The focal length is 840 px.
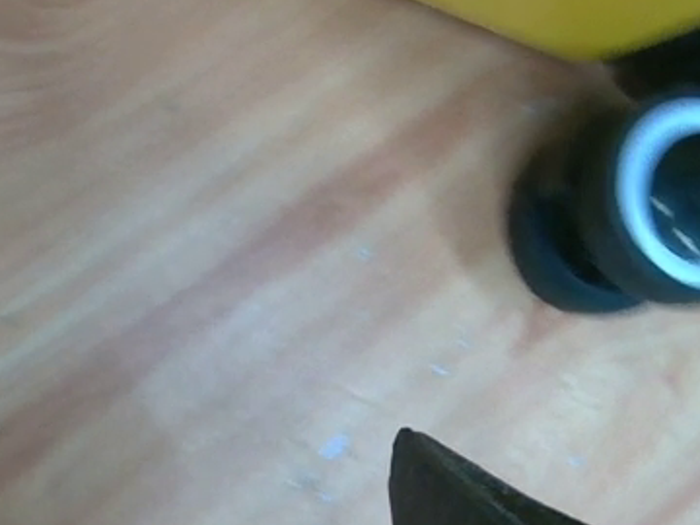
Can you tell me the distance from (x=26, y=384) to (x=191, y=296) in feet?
0.158

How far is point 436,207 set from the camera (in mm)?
251

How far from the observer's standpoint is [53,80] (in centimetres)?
20.5

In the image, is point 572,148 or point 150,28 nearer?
point 150,28

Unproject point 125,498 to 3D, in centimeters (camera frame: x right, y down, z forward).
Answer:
(-5.7, 6.0, 20.3)

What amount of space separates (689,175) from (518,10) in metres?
0.060

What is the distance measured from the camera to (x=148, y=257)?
0.212 metres

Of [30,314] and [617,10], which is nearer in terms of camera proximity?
[30,314]

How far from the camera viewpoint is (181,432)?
0.212m

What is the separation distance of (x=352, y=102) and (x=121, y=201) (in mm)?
72

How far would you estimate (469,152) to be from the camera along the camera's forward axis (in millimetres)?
258

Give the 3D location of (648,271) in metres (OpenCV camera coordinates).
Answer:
(0.070, 0.003, 0.221)

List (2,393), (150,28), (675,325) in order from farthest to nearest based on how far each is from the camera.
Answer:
(675,325) → (150,28) → (2,393)

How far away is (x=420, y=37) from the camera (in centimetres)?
25.4

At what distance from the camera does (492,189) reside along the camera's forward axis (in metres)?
0.260

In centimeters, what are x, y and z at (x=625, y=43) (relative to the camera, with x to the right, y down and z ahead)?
(6.7, -5.5, 23.6)

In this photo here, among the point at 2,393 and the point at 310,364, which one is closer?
the point at 2,393

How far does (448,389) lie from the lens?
0.248m

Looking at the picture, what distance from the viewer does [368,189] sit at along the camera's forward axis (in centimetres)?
24.2

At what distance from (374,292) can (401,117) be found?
0.165ft

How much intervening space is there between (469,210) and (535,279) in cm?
2.7

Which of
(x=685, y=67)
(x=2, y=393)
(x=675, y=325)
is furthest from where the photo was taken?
(x=675, y=325)

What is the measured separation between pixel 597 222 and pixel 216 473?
114 mm
